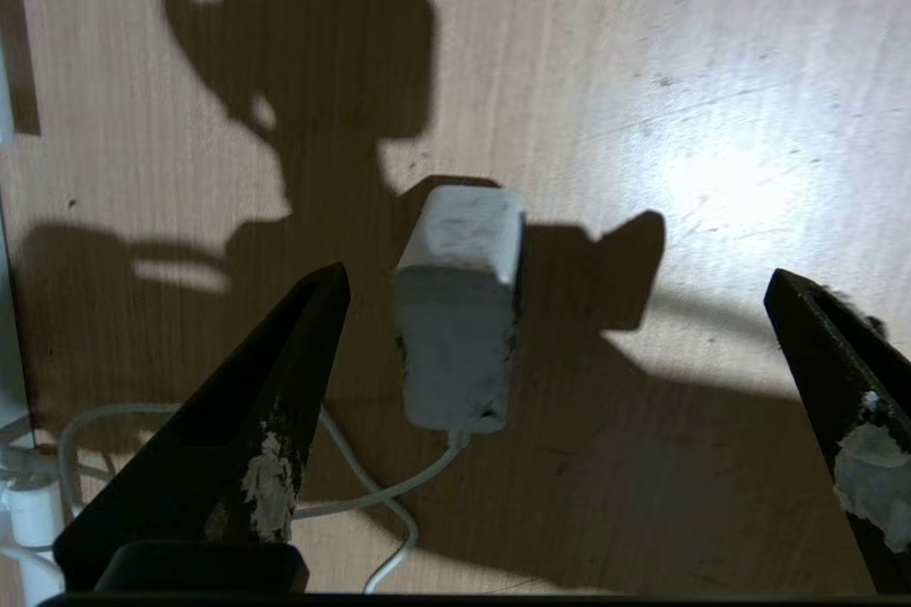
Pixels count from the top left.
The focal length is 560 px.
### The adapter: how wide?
0.030 metres

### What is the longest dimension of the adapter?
0.070 metres

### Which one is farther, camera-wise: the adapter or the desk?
The desk

